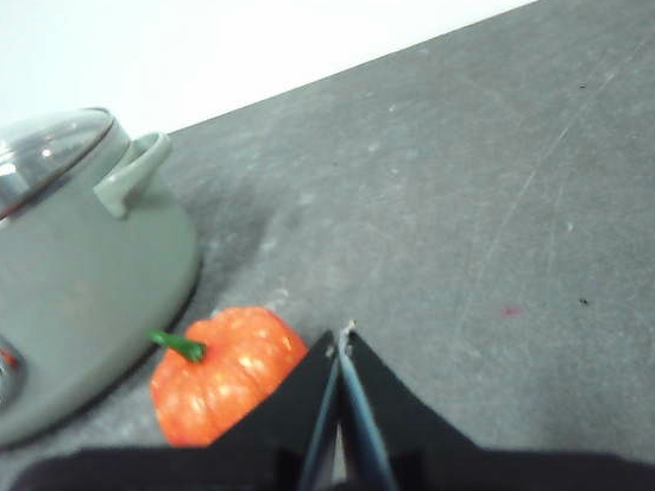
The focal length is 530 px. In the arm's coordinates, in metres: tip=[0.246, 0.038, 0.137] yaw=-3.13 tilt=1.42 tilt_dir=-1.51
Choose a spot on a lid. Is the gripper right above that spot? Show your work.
Lid: at (1, 165)
Where the gripper would land: below the picture
Error right in the picture ~ -0.260 m
Error up in the picture ~ 0.276 m
Picture right, in the arm's axes = (cos(yaw), sin(yaw)) = (cos(-3.13), sin(-3.13)) = (-1.000, -0.012)
Picture up, in the arm's axes = (-sin(yaw), cos(yaw)) = (0.012, -1.000)
Move = error right * picture right + error up * picture up = -0.260 * (-1.000, -0.012) + 0.276 * (0.012, -1.000) = (0.263, -0.273) m
Goal = tip + move = (0.246, 0.038) + (0.263, -0.273) = (0.509, -0.235) m
Distance to move = sqrt(0.263**2 + (-0.273)**2) = 0.379 m
Lined up (within 0.02 m)? 0.379 >= 0.02, so no
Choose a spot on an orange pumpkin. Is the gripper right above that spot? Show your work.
Orange pumpkin: at (247, 350)
Where the gripper would land: below the picture
Error right in the picture ~ -0.074 m
Error up in the picture ~ 0.101 m
Picture right, in the arm's axes = (cos(yaw), sin(yaw)) = (cos(-3.13), sin(-3.13)) = (-1.000, -0.012)
Picture up, in the arm's axes = (-sin(yaw), cos(yaw)) = (0.012, -1.000)
Move = error right * picture right + error up * picture up = -0.074 * (-1.000, -0.012) + 0.101 * (0.012, -1.000) = (0.075, -0.100) m
Goal = tip + move = (0.246, 0.038) + (0.075, -0.100) = (0.321, -0.062) m
Distance to move = sqrt(0.075**2 + (-0.100)**2) = 0.125 m
Lined up (within 0.02 m)? 0.125 >= 0.02, so no
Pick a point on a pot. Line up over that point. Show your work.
Pot: at (75, 251)
Where the gripper would land: below the picture
Error right in the picture ~ -0.172 m
Error up in the picture ~ 0.169 m
Picture right, in the arm's axes = (cos(yaw), sin(yaw)) = (cos(-3.13), sin(-3.13)) = (-1.000, -0.012)
Picture up, in the arm's axes = (-sin(yaw), cos(yaw)) = (0.012, -1.000)
Move = error right * picture right + error up * picture up = -0.172 * (-1.000, -0.012) + 0.169 * (0.012, -1.000) = (0.174, -0.167) m
Goal = tip + move = (0.246, 0.038) + (0.174, -0.167) = (0.420, -0.129) m
Distance to move = sqrt(0.174**2 + (-0.167)**2) = 0.241 m
Already lined up (within 0.02 m)? 0.241 >= 0.02, so no
